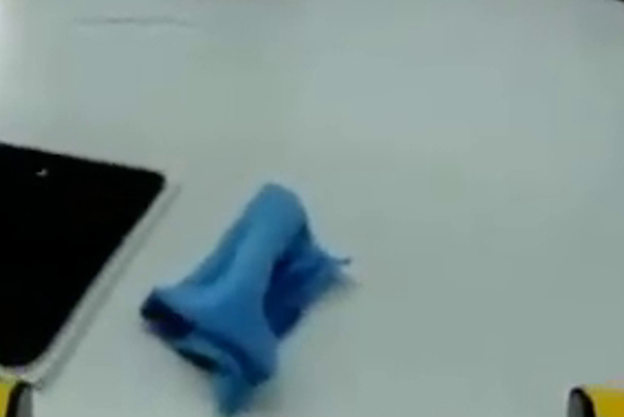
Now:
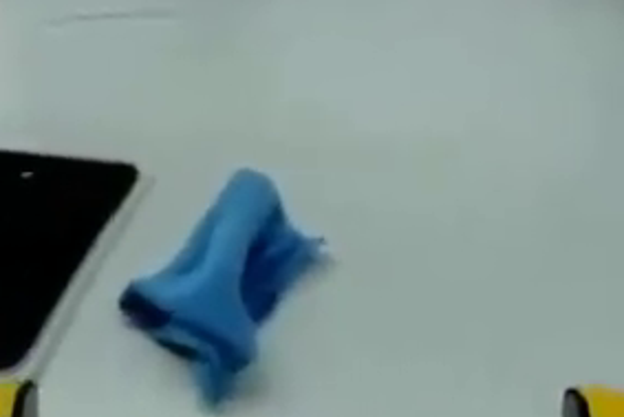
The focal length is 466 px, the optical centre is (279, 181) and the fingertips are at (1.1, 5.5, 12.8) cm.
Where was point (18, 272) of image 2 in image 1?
[37, 271]
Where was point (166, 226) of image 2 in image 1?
[191, 235]
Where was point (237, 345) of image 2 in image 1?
[257, 358]
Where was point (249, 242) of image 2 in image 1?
[274, 257]
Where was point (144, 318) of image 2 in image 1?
[165, 327]
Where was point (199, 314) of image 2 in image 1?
[222, 325]
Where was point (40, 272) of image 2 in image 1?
[60, 272]
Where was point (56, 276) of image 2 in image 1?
[78, 278]
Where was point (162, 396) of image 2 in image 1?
[178, 405]
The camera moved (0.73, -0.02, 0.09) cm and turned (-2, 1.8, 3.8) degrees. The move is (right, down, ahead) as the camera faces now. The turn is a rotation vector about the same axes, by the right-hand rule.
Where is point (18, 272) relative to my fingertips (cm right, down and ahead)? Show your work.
In image 1: (37, 271)
Lens distortion: too large to triangulate
Depth ~ 22.0 cm
Right of the camera ~ -14.1 cm
Down from the camera ~ 4.9 cm
Offset = (right, down, depth) - fingertips = (-14.1, 4.9, 22.0) - (1.1, 5.5, 12.8) = (-15.2, -0.6, 9.2) cm
If I closed now, would that point be between the fingertips? no
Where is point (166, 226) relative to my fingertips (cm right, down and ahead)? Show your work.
In image 1: (191, 235)
Lens distortion: too large to triangulate
Depth ~ 25.3 cm
Right of the camera ~ -6.3 cm
Down from the camera ~ 2.5 cm
Offset = (right, down, depth) - fingertips = (-6.3, 2.5, 25.3) - (1.1, 5.5, 12.8) = (-7.4, -3.0, 12.5) cm
If I closed now, would that point be between the fingertips? no
